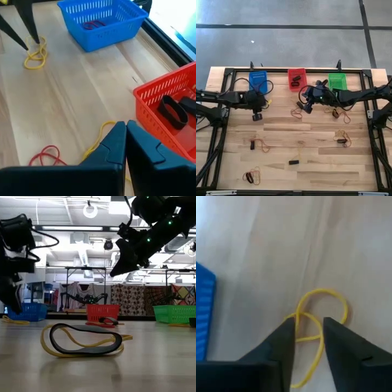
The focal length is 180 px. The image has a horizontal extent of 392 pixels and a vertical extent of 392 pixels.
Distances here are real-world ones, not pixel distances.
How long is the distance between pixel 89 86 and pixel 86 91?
0.037 ft

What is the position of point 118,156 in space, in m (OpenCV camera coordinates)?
(0.007, 0.021, 0.063)

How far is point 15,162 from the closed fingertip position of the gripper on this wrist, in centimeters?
17.7

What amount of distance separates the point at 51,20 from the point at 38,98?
22.1cm

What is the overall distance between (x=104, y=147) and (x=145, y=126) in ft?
0.653

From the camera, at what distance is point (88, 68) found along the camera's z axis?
32.8 cm

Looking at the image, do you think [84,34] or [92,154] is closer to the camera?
[92,154]

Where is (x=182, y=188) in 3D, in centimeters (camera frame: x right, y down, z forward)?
(1.9, 2.1, 3.9)

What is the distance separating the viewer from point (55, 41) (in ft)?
1.215

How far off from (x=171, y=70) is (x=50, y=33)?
0.869 ft

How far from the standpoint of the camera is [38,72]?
1.034 ft

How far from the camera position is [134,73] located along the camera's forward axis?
1.081ft

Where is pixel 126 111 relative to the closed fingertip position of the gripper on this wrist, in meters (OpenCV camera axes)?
(0.027, 0.003, 0.170)

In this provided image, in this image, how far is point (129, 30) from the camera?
1.186 ft

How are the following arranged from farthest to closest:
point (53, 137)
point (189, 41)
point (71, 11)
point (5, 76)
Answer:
point (189, 41) > point (71, 11) > point (5, 76) > point (53, 137)

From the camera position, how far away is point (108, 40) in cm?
35.3

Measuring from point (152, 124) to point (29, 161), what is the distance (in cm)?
16.4

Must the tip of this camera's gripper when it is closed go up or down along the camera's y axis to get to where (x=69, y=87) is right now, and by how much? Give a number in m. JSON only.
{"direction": "up", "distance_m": 0.036}

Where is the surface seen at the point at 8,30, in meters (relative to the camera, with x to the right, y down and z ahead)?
(-0.132, -0.101, 0.271)

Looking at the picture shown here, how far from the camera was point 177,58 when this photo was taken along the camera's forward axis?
35.0 centimetres

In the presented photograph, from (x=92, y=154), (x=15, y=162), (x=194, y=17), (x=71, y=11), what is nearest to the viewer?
(x=92, y=154)

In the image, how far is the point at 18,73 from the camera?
0.310 m

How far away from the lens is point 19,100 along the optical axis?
27.8 centimetres

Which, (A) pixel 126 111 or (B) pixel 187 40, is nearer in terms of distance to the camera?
(A) pixel 126 111

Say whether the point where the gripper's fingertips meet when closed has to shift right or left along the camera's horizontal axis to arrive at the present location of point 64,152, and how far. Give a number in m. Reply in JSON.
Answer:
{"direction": "left", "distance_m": 0.062}

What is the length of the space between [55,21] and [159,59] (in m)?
0.249

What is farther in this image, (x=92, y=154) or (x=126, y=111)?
(x=126, y=111)
